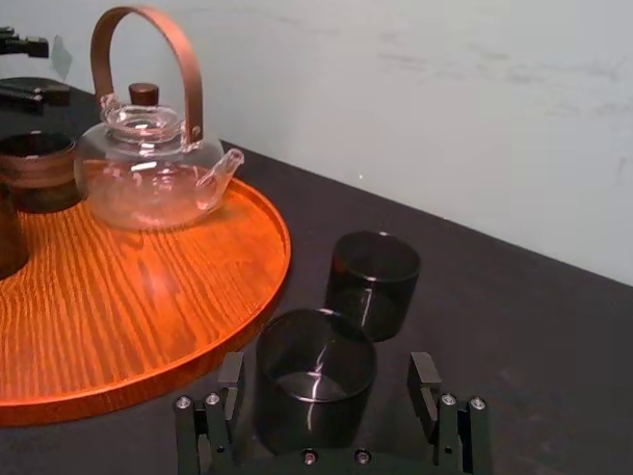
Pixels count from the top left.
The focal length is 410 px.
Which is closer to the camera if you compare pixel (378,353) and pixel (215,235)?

pixel (378,353)

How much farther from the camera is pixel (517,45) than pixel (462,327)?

6.1 cm

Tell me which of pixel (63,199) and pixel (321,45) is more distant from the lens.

pixel (321,45)

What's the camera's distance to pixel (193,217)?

39.4 cm

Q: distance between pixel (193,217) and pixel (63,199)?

13.1 cm

